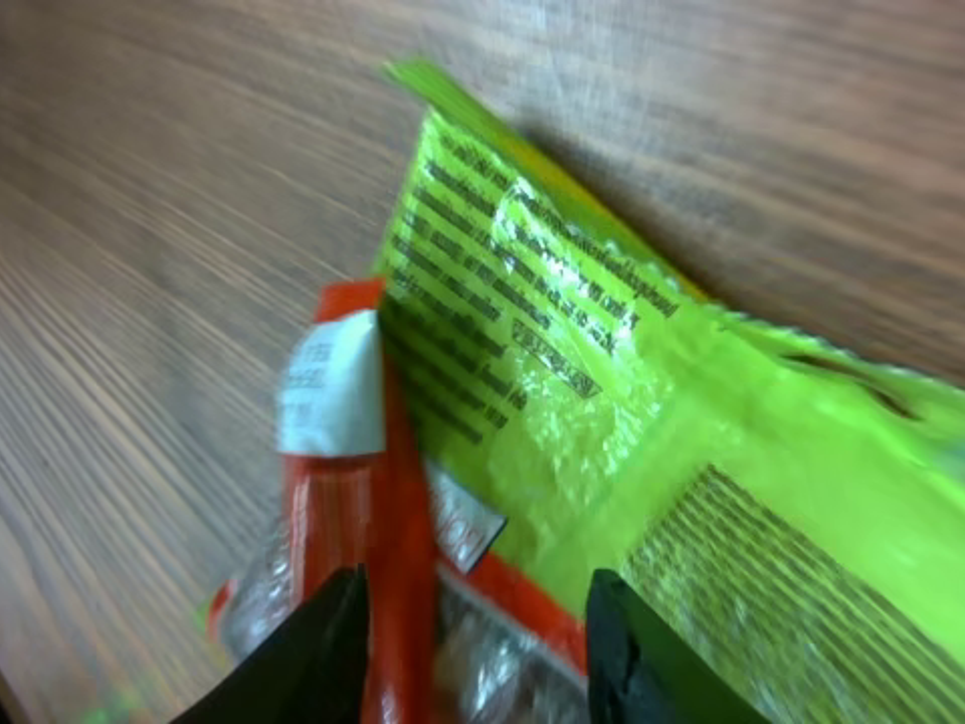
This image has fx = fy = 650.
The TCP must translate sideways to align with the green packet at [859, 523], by 5.3 cm to the right.
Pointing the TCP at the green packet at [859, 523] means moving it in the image up.
